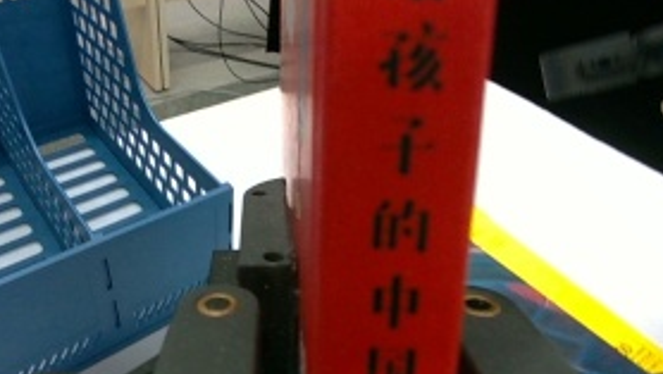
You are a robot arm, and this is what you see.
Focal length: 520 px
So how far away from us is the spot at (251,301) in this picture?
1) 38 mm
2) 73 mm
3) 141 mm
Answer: 2
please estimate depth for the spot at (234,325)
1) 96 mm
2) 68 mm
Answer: 2
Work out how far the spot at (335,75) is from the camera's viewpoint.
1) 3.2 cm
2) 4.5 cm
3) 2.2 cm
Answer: 2
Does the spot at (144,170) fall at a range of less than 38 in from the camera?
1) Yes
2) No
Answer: 1
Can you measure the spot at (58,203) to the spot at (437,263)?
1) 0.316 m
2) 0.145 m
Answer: 1
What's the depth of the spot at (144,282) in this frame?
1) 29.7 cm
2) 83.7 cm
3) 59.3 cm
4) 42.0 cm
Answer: 1
